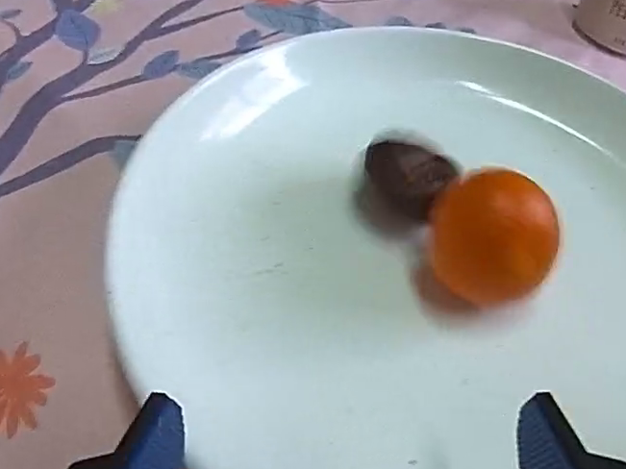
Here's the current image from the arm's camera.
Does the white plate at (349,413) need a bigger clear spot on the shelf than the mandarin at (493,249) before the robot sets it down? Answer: yes
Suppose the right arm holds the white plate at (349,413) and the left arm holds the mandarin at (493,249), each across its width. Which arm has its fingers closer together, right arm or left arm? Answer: left arm
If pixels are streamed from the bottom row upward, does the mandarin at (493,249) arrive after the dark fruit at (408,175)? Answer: no
